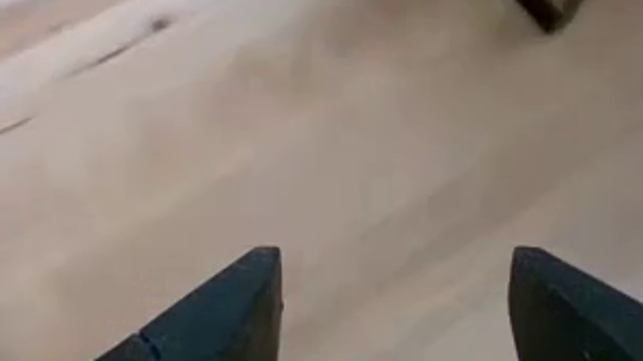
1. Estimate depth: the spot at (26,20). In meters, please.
0.28 m, roughly.
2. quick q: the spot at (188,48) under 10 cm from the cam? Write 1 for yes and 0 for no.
0
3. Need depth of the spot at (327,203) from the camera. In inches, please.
10 in, roughly.
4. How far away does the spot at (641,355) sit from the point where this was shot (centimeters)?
Approximately 7 cm.
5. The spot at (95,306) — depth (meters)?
Close to 0.24 m.
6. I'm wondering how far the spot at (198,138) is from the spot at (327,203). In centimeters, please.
Approximately 5 cm.
